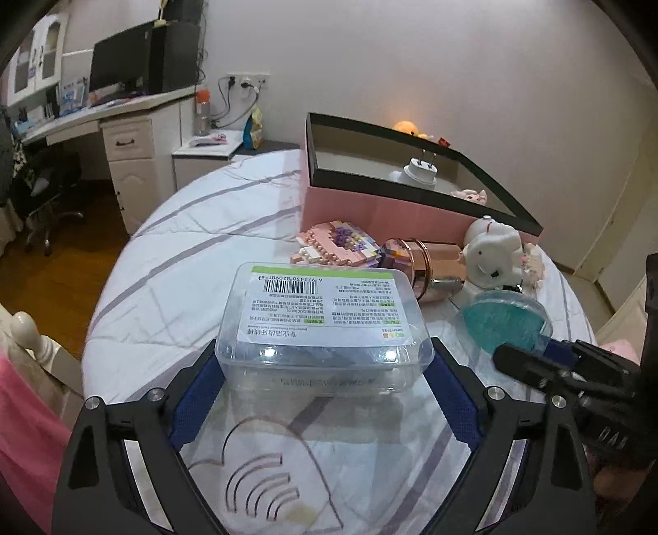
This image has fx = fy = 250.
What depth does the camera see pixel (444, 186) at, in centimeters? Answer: The camera is 36.4 centimeters from pixel (444, 186).
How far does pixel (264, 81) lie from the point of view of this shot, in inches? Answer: Looks like 40.9 inches.
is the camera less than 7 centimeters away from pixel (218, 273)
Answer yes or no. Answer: No
